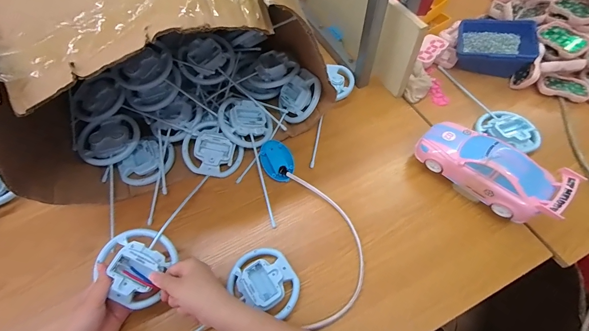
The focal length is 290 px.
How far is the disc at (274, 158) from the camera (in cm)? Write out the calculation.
Edge pixels: (276, 140), (276, 181)
Physical size ≈ 7.2 cm
Size in the image = 181 - 140 = 41 px
Distance = focal length * physical size / size in the image = 290 * 7.2 / 41 = 50.9 cm
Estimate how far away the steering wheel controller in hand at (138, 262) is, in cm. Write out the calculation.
Edge pixels: (155, 230), (119, 303)
Physical size ≈ 11.2 cm
Size in the image = sqrt((155 - 119)^2 + (303 - 230)^2) = 81 px
Distance = focal length * physical size / size in the image = 290 * 11.2 / 81 = 40.1 cm
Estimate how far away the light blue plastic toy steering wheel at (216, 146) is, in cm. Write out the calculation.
Edge pixels: (189, 132), (231, 174)
Physical size ≈ 10.4 cm
Size in the image = sqrt((231 - 189)^2 + (174 - 132)^2) = 59 px
Distance = focal length * physical size / size in the image = 290 * 10.4 / 59 = 51.1 cm
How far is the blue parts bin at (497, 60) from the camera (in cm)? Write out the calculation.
Edge pixels: (456, 48), (538, 48)
Physical size ≈ 17.6 cm
Size in the image = 538 - 456 = 82 px
Distance = focal length * physical size / size in the image = 290 * 17.6 / 82 = 62.2 cm
